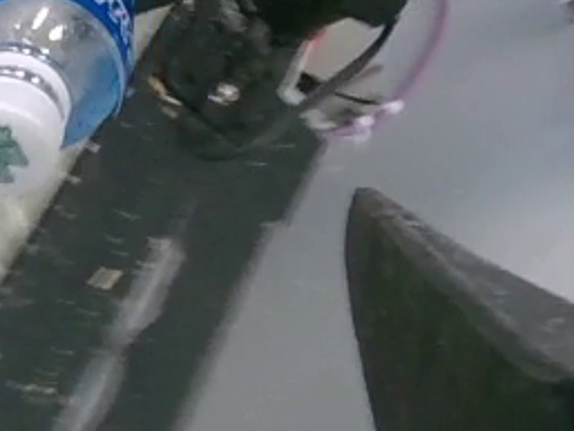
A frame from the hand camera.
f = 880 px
(1) Estimate how far from the lens the point at (289, 331) is.
Solution: ~0.492 meters
(2) Estimate how far from the lens the point at (23, 202) is.
Solution: ~0.401 meters
(3) Estimate how far from the lens the point at (358, 226) is.
Solution: ~0.144 meters
